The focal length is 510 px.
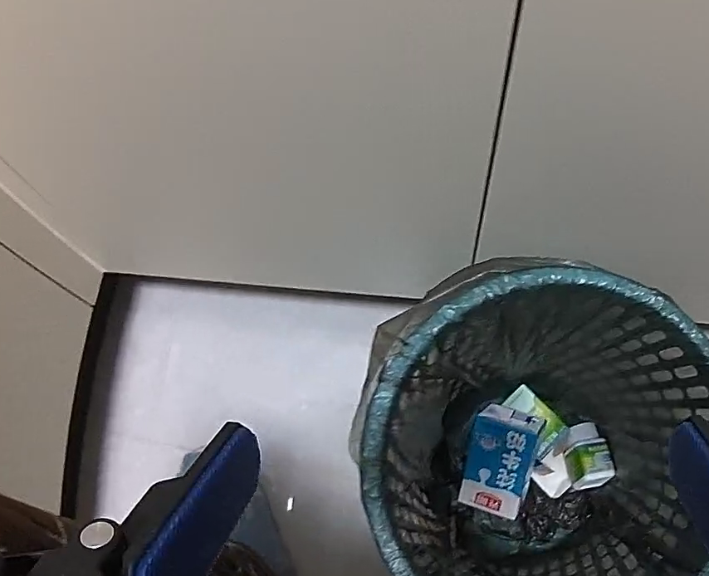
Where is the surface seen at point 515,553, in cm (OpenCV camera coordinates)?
(16.1, 28.7, 47.6)

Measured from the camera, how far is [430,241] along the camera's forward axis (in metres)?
0.379

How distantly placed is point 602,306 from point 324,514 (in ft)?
1.259

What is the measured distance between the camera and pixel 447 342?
36.3 centimetres

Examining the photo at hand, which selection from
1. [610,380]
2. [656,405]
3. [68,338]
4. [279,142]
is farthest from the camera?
[68,338]

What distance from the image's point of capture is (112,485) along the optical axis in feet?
1.954

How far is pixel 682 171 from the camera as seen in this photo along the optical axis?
0.774 feet

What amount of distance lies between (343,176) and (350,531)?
405 millimetres

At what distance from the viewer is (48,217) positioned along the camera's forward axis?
1.469ft

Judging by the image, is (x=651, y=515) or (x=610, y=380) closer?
(x=651, y=515)

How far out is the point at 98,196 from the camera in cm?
39.0

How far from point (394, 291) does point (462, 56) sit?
299mm

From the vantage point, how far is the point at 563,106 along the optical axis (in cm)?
21.8

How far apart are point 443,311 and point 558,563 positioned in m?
0.296

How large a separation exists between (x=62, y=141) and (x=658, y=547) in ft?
1.793

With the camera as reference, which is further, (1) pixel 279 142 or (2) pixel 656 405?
(2) pixel 656 405

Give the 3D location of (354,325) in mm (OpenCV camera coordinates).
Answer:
(-1, 45, 614)

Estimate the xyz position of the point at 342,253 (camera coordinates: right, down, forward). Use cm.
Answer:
(-1.0, -2.8, 42.4)

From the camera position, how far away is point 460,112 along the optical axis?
0.788ft

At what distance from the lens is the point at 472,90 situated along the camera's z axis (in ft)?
0.732

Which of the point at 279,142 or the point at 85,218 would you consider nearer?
the point at 279,142

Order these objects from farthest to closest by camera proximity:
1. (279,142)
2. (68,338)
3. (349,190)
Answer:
(68,338) → (349,190) → (279,142)

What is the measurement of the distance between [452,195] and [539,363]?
241 millimetres
